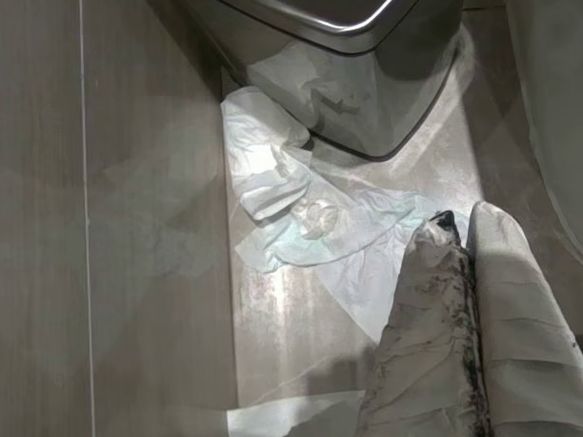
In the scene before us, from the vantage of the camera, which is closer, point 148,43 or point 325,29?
point 325,29

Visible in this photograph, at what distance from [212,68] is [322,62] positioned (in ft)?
0.948

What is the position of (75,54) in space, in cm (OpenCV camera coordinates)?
(-13.4, -10.4, 43.5)

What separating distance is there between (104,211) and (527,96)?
1.541ft

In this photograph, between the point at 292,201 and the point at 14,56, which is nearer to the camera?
the point at 14,56

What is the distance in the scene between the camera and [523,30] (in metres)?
0.672

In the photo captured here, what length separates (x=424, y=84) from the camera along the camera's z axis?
2.010 ft

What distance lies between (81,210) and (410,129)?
1.219 feet

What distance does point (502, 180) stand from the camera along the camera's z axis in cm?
66.1

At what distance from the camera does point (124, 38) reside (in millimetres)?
503

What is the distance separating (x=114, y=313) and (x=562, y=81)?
49.5 cm

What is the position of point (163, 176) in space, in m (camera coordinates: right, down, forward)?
(-0.102, -0.034, 0.545)

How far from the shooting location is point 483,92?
686 millimetres

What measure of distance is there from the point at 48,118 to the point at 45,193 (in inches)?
1.79

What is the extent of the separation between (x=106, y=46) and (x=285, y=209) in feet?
0.813

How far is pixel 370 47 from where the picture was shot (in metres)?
0.399

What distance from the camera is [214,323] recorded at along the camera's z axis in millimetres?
626

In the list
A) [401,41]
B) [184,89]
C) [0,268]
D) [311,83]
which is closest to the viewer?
[0,268]

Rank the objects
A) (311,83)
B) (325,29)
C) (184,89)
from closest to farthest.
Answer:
(325,29), (311,83), (184,89)

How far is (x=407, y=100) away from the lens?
1.954ft

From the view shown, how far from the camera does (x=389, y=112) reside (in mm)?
577

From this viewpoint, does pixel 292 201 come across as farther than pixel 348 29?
Yes

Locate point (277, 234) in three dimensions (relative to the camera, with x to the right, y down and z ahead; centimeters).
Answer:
(-1.1, 1.7, 66.8)
